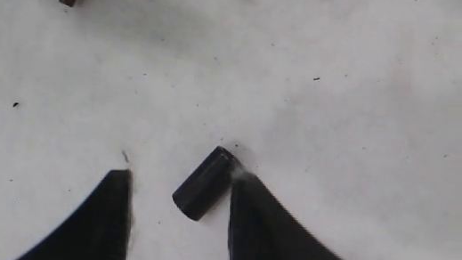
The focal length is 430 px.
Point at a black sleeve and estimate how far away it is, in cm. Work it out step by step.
Location: (203, 182)
Edge pixels: (181, 212), (233, 156)
Span in pixels = √((233 − 181)² + (212 − 156)²) = 76 px
Physical span ≈ 3.6 cm
Depth = focal length × physical span / span in pixels = 430 × 3.6 / 76 = 20.4 cm
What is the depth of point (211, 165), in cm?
20.5
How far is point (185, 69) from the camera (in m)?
0.226
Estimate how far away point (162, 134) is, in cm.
22.5
